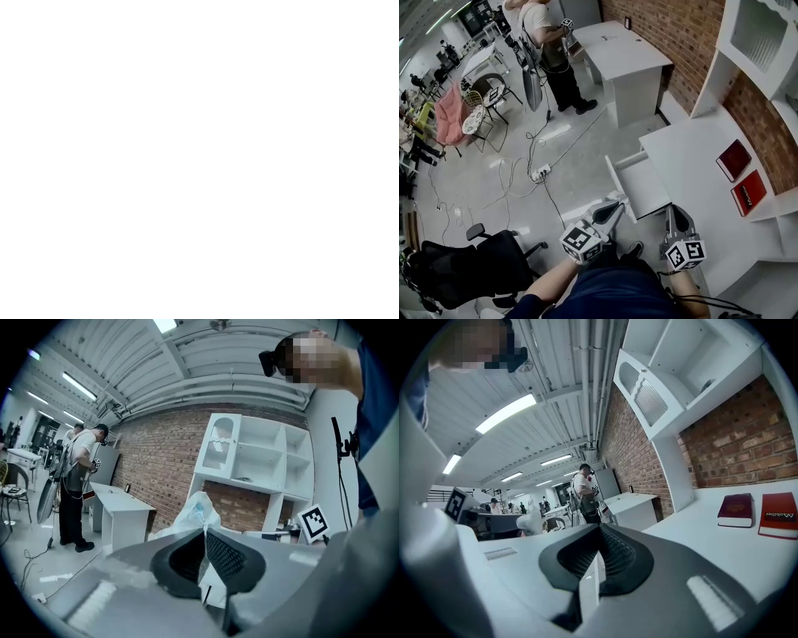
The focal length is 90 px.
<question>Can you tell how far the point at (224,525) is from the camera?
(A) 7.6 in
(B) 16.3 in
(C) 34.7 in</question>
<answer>C</answer>
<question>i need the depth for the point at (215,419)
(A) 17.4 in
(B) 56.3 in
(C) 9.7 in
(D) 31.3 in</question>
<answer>D</answer>
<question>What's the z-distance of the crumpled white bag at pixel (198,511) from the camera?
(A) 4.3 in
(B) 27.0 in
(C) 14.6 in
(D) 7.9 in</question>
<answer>A</answer>
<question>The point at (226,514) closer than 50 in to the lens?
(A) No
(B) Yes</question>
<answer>B</answer>
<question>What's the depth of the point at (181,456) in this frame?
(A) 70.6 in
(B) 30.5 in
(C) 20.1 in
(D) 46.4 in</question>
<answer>D</answer>
